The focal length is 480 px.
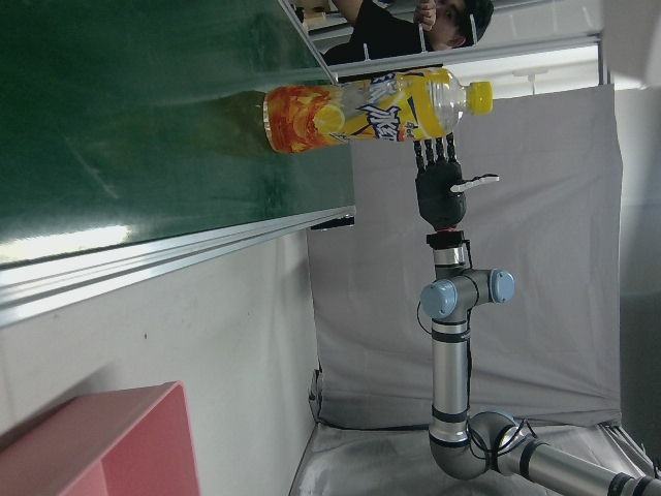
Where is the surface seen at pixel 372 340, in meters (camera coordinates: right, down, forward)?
(0.129, 0.300, 1.541)

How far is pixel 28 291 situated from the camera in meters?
0.168

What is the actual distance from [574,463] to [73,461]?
985mm

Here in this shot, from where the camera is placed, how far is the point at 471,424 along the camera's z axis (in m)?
1.135

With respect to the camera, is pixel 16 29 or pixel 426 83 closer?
pixel 16 29

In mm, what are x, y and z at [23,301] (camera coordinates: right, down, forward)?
(-107, 19, 165)

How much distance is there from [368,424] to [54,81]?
58.36 inches

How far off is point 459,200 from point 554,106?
52.5cm

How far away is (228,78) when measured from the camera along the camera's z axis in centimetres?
36.8

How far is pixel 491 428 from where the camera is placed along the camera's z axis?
1.122 meters

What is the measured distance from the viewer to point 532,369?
4.798 feet

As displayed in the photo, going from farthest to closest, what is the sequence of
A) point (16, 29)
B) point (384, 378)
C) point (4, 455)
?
point (384, 378) → point (4, 455) → point (16, 29)

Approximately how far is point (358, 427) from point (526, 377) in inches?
21.32

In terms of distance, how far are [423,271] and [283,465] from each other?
27.19 inches

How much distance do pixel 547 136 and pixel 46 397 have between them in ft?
4.455

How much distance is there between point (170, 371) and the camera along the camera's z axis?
647mm

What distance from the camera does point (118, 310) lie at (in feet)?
1.776

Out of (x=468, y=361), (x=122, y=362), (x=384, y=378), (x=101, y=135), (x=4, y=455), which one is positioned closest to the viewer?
(x=101, y=135)

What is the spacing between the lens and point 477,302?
102.5 cm

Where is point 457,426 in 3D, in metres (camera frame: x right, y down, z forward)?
(0.272, 0.389, 1.038)

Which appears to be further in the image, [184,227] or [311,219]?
[311,219]

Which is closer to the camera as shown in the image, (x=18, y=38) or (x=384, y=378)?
(x=18, y=38)

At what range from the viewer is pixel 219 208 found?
33.2 centimetres
